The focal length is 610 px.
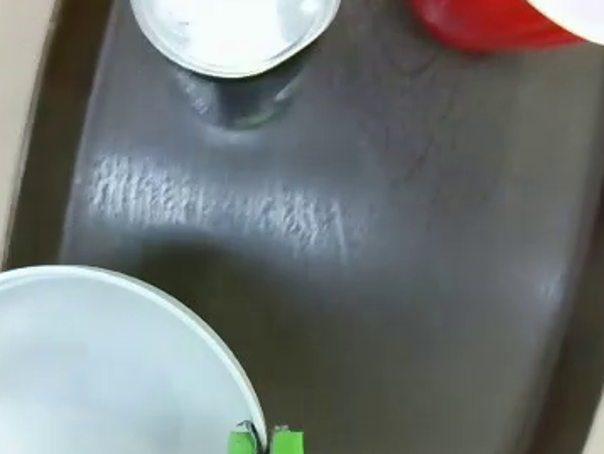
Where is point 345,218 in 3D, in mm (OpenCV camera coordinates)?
(19, -4, 274)

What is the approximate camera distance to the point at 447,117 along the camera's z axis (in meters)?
0.28

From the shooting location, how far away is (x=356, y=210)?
0.27 meters

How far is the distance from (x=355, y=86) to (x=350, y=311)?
101 millimetres

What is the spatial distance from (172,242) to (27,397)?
0.10 metres

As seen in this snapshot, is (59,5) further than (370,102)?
No

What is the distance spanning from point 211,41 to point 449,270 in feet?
0.58

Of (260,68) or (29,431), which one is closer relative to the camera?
(260,68)

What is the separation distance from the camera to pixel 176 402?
0.19 m

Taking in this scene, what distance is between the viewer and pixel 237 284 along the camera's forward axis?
0.27m

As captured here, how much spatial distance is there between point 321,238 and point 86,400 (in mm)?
127

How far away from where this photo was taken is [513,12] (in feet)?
0.59

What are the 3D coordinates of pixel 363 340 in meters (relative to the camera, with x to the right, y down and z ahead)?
(0.029, 0.052, 0.279)

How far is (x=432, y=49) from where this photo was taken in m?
0.27

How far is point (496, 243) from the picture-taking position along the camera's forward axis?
28.5 centimetres

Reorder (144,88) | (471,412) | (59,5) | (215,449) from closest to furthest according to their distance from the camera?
1. (215,449)
2. (59,5)
3. (144,88)
4. (471,412)

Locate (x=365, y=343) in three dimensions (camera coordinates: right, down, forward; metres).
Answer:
(0.030, 0.054, 0.280)

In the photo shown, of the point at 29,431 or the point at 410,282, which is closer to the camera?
the point at 29,431

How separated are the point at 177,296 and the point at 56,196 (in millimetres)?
70

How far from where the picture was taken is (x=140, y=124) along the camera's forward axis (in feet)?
0.85

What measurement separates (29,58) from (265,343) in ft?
0.56

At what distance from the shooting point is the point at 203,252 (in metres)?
0.27

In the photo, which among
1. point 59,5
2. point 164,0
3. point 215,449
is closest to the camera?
point 164,0
